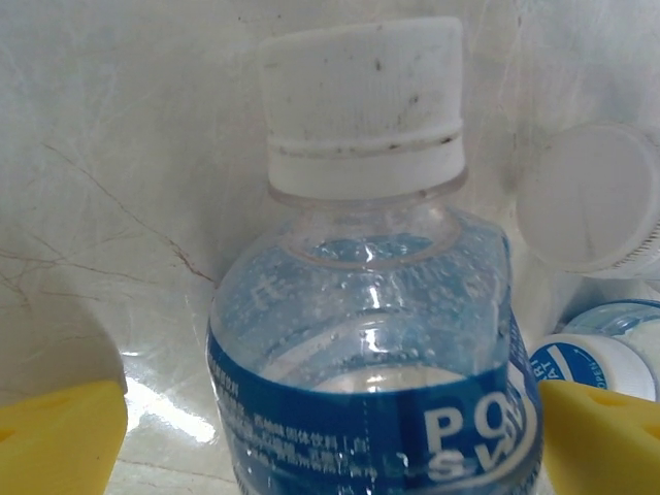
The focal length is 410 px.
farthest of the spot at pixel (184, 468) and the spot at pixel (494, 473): spot at pixel (184, 468)
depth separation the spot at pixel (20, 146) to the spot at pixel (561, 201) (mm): 36
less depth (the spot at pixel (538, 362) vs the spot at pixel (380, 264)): spot at pixel (380, 264)
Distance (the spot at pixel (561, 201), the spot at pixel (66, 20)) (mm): 118
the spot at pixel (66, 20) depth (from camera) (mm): 69
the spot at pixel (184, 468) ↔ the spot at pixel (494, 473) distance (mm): 84
